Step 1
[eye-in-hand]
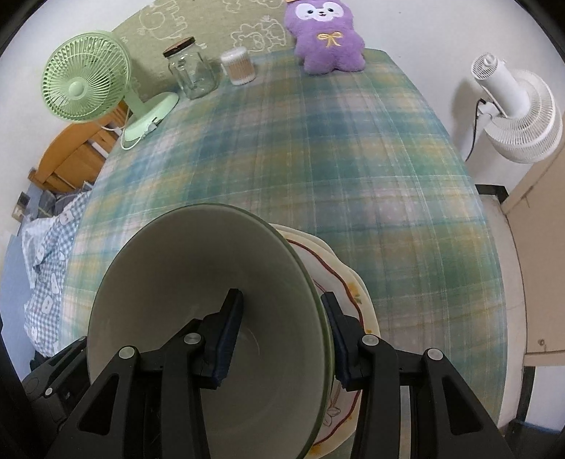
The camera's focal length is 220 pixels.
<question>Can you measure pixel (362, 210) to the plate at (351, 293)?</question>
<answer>104mm</answer>
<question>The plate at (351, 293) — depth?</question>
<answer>134mm</answer>
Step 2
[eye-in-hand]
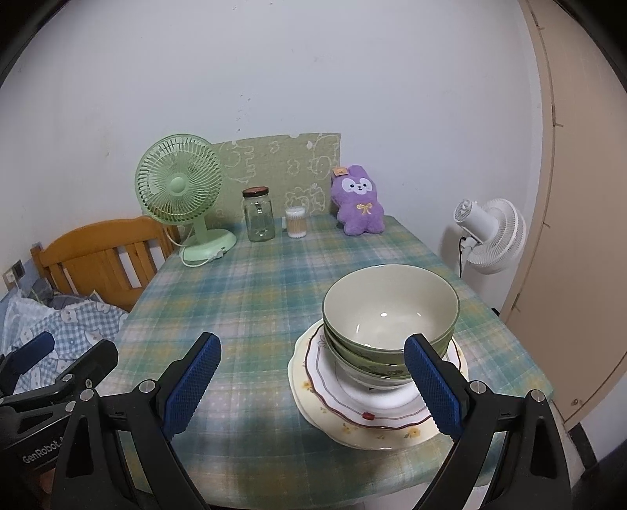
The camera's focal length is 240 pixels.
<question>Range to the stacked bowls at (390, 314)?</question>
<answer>249mm</answer>
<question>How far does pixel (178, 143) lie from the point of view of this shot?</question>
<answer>404mm</answer>
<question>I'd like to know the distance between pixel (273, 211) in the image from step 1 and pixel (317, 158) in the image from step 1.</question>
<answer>85mm</answer>
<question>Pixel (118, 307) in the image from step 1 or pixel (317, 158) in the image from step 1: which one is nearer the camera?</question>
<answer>Pixel (118, 307) in the image from step 1</answer>
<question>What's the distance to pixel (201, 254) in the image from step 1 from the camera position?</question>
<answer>114mm</answer>
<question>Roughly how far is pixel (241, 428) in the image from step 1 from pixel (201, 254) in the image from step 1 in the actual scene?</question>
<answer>99mm</answer>
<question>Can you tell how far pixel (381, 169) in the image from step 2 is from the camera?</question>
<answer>715mm</answer>
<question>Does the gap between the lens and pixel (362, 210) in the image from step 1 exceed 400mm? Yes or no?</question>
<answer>No</answer>
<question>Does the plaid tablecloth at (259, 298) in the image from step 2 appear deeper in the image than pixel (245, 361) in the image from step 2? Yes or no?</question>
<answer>Yes</answer>
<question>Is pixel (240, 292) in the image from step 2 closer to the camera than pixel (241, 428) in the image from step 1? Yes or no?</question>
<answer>No</answer>
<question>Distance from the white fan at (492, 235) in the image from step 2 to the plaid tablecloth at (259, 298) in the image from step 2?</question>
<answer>758mm</answer>
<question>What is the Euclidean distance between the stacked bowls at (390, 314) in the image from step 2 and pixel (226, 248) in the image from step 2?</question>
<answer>487mm</answer>
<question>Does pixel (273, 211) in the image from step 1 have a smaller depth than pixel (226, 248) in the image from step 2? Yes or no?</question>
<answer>Yes</answer>
